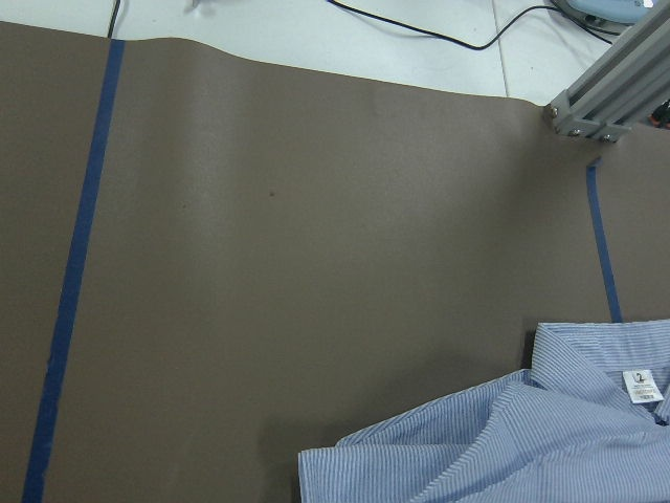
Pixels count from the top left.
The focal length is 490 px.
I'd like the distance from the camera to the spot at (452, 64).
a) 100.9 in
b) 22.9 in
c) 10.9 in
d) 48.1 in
b
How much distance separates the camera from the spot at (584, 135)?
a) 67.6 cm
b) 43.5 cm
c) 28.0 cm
b
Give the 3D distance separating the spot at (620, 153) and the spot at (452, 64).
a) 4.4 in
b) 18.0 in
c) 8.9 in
c
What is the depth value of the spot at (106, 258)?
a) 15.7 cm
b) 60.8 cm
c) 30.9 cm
c
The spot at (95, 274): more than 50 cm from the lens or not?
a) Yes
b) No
b
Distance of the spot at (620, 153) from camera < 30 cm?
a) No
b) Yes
a
